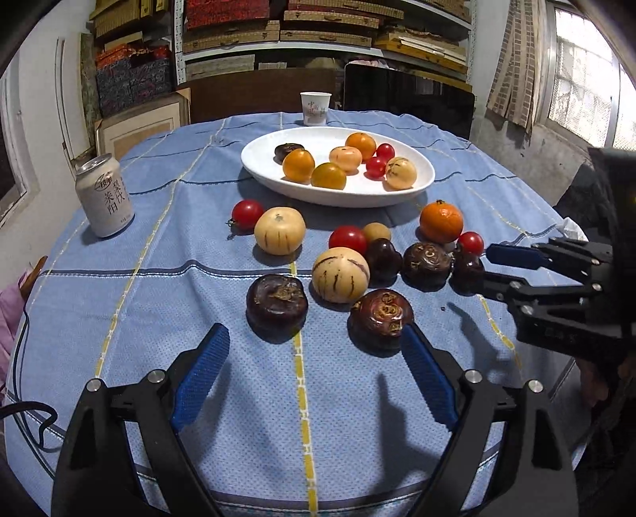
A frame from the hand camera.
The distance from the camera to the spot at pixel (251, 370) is 0.131 meters.
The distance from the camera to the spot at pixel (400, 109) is 1.193 meters.
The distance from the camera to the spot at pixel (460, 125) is 1.314 meters.
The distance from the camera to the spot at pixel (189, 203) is 0.254 meters.
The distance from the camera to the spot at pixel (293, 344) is 0.149 meters.
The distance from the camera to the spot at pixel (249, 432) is 0.104 meters.
